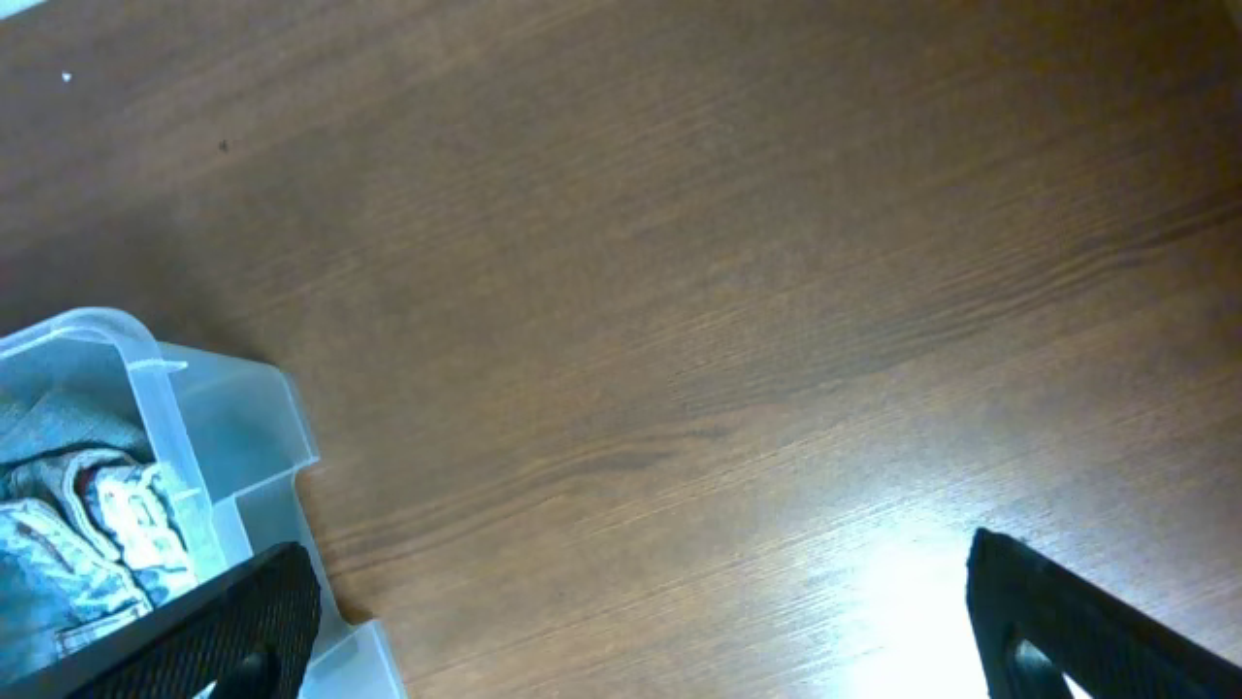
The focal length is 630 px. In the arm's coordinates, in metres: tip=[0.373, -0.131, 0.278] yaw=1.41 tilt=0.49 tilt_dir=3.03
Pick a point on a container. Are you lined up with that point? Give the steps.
Container: at (214, 404)
Going straight down, the gripper lands at: (629, 436)
Error right in the image ≈ -0.193 m
Error up in the image ≈ 0.019 m
Image right, in the arm's axes = (cos(yaw), sin(yaw)) = (cos(1.41), sin(1.41)) = (0.160, 0.987)
Image up, in the arm's axes = (-sin(yaw), cos(yaw)) = (-0.987, 0.160)
Move = error right · image right + error up · image up = -0.193 · (0.160, 0.987) + 0.019 · (-0.987, 0.160) = (-0.050, -0.187) m
New position = tip + move = (0.373, -0.131) + (-0.050, -0.187) = (0.323, -0.318) m
Distance to move = √((-0.050)² + (-0.187)²) = 0.194 m
Lined up (within 0.02 m)? 0.194 ≥ 0.02, so no
